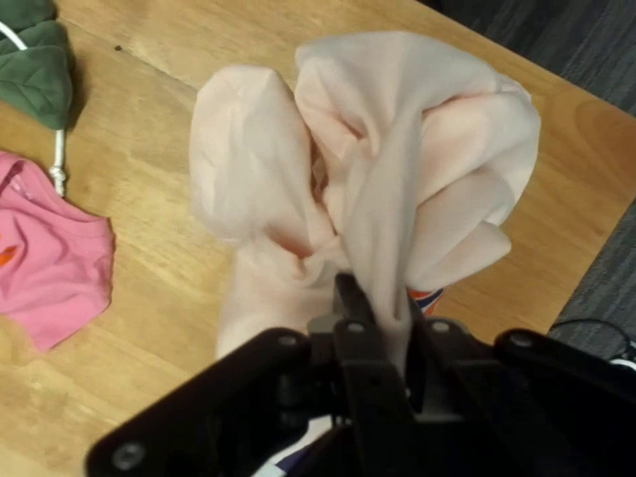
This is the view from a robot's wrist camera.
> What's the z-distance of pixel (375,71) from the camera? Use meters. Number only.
0.167
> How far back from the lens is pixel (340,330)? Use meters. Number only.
0.127
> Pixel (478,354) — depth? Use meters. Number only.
0.118
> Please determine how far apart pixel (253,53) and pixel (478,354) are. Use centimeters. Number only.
34.8
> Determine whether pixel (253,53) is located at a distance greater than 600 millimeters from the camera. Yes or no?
No.
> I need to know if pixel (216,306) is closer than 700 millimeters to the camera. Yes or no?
Yes.
